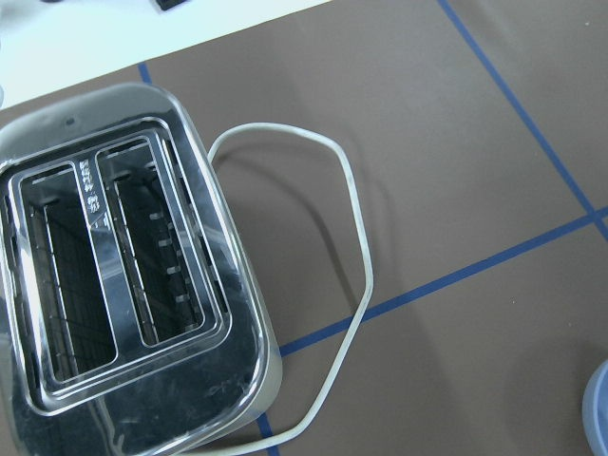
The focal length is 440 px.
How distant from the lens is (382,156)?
50.3cm

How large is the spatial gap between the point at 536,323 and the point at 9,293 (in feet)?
1.45

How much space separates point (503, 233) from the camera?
0.47 meters

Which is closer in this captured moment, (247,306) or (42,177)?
(247,306)

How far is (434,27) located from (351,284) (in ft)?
1.19

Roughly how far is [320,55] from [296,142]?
0.13m

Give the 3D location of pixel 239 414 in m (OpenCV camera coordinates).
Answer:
(-0.035, 0.102, 0.243)

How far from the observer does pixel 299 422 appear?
1.321 ft

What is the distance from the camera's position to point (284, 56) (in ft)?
1.83

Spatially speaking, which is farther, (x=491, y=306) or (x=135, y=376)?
(x=491, y=306)

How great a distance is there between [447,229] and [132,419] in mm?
353

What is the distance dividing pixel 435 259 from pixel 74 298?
0.33 metres

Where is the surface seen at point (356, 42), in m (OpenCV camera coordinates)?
(0.067, -0.240, 0.564)

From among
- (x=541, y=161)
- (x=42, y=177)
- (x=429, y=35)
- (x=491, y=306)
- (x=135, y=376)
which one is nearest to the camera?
(x=135, y=376)

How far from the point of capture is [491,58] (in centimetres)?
55.1

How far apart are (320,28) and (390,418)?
471 millimetres

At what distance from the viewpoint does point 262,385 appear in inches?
9.98

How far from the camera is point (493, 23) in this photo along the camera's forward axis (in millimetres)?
572

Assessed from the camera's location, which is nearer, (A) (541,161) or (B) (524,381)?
(B) (524,381)

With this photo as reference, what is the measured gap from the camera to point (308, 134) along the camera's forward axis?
1.684ft

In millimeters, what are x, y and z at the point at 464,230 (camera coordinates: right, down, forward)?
(170, 1, 469)

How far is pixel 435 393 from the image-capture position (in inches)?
16.16

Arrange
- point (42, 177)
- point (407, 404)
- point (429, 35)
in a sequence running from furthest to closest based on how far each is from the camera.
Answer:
point (429, 35), point (407, 404), point (42, 177)
